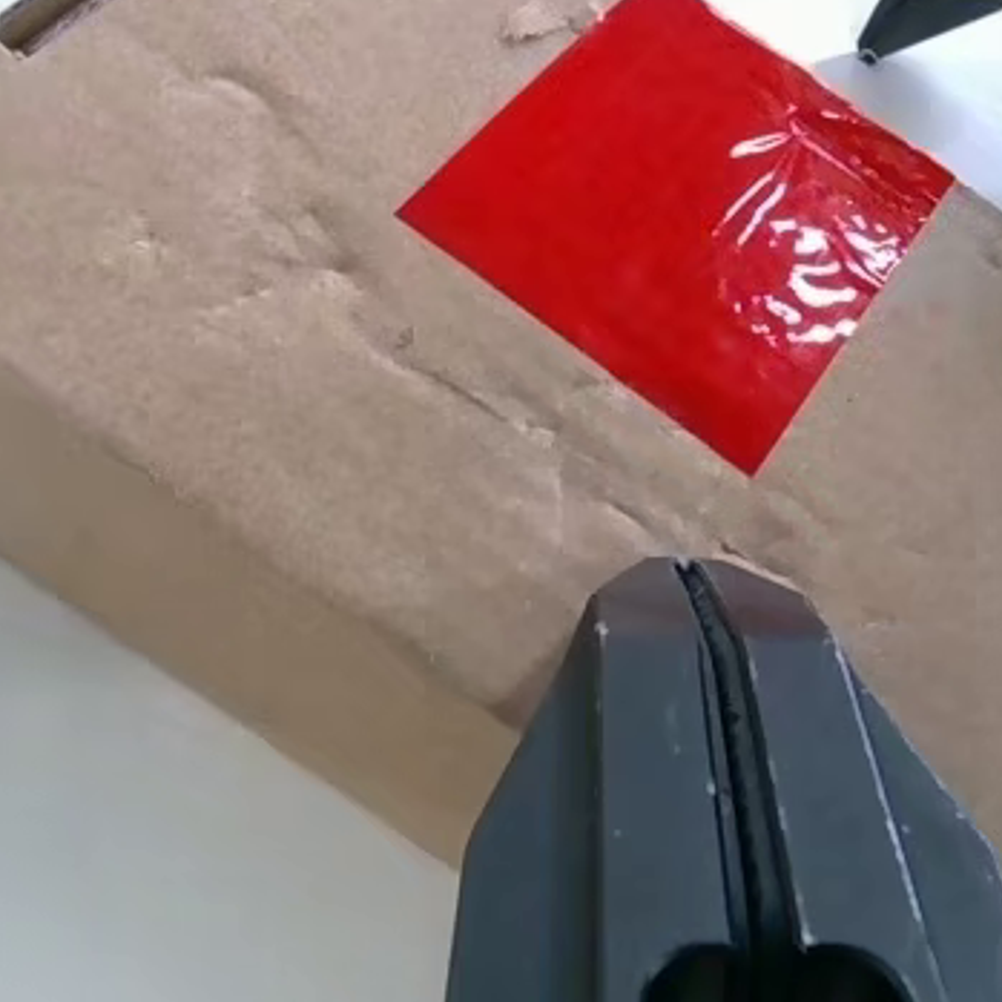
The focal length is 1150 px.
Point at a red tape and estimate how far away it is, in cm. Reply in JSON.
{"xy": [676, 199], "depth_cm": 13.0}
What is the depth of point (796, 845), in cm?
6.1
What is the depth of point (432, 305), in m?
0.12
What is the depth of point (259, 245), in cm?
11.3
